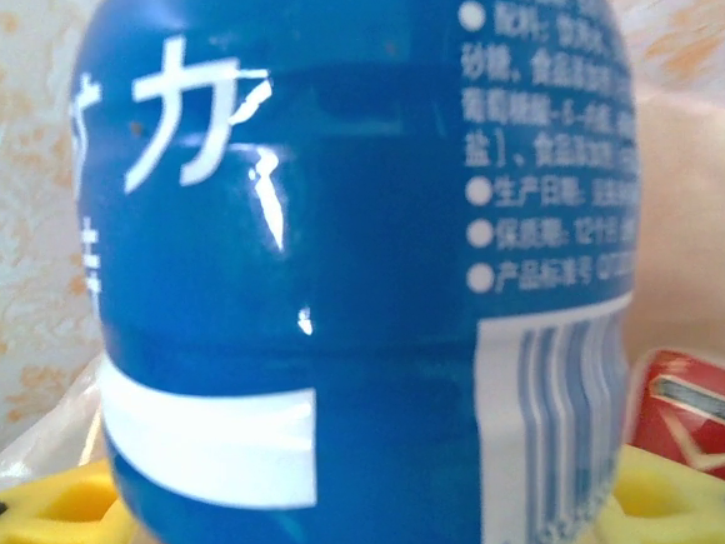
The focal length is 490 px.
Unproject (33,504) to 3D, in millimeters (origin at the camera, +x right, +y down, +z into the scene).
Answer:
(-44, 31, 65)

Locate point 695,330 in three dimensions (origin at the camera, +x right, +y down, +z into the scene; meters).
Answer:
(0.153, 0.027, 0.226)

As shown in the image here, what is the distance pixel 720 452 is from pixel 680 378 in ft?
0.077

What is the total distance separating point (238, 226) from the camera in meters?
0.052

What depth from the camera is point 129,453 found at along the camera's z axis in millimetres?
62

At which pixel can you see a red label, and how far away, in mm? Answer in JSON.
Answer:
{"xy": [699, 419], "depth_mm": 153}

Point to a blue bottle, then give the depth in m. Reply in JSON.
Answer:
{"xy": [299, 275], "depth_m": 0.051}

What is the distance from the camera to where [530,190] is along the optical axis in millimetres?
56

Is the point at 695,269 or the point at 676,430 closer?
the point at 676,430

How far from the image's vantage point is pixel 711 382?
0.155 m

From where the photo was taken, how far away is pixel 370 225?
0.165ft

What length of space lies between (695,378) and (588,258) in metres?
0.128

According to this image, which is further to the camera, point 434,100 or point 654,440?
point 654,440

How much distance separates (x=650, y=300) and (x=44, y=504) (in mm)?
248

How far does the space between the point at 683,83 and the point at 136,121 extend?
0.294 m

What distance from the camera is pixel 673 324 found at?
0.233 meters

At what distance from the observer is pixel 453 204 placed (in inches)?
2.06

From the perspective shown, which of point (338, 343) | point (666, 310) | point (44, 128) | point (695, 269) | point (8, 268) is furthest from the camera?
point (666, 310)

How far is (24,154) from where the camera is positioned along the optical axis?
158 millimetres
